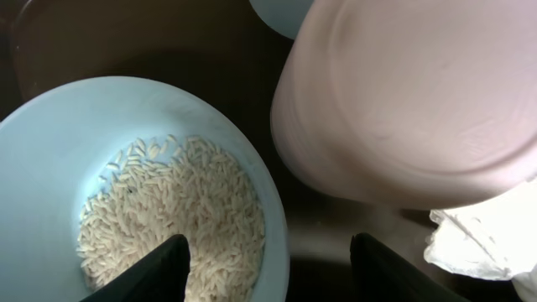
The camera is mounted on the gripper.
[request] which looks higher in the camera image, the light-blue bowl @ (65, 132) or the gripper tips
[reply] The light-blue bowl @ (65, 132)
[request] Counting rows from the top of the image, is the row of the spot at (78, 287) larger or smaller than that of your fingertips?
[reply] Larger
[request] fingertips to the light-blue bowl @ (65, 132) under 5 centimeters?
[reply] No
